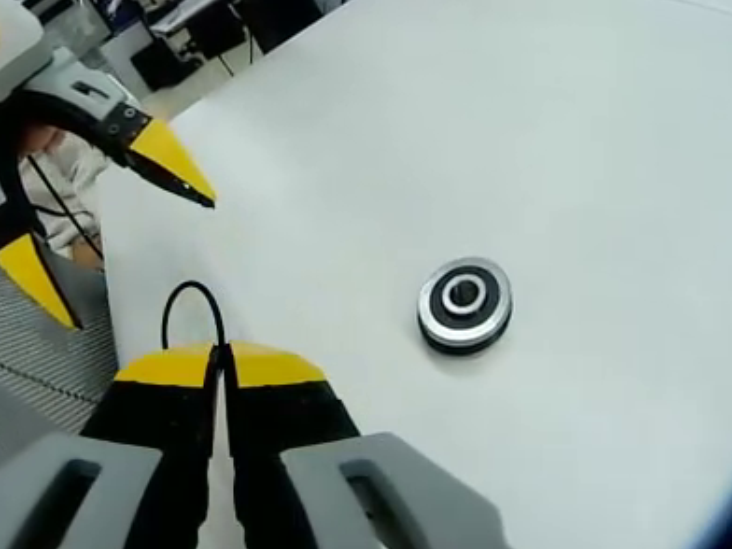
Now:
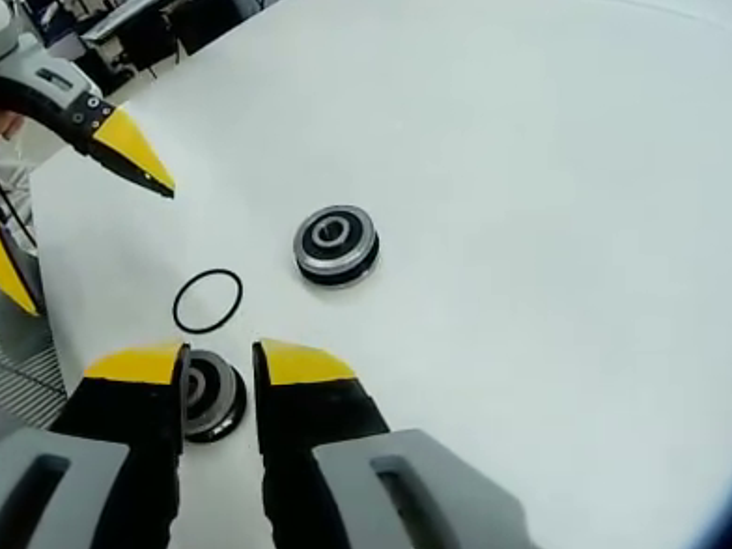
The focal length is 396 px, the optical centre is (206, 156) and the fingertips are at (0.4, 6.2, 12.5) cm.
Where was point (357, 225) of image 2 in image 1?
[493, 285]
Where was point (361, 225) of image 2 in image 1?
[497, 285]
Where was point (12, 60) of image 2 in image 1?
[47, 75]
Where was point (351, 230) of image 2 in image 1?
[487, 294]
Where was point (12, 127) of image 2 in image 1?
[53, 141]
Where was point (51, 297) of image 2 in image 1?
[115, 313]
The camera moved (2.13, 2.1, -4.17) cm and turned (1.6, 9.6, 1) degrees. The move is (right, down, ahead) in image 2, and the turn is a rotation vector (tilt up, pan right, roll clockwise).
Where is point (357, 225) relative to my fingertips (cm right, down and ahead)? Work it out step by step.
Match in image 1: (493, 285)
Lens distortion: too large to triangulate
Estimated depth ≈ 18.1 cm
Right of the camera ≈ 7.3 cm
Down from the camera ≈ 3.3 cm
From the fingertips = (right, down, depth) - fingertips = (7.3, 3.3, 18.1) - (0.4, 6.2, 12.5) = (6.9, -2.9, 5.6) cm
Between the fingers? no
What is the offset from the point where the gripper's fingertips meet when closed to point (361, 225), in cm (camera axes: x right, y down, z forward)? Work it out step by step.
Match in image 1: (497, 285)
Lens distortion: too large to triangulate
Estimated depth ≈ 18.1 cm
Right of the camera ≈ 7.5 cm
Down from the camera ≈ 3.3 cm
From the fingertips = (right, down, depth) - fingertips = (7.5, 3.3, 18.1) - (0.4, 6.2, 12.5) = (7.1, -2.9, 5.6) cm
Between the fingers? no
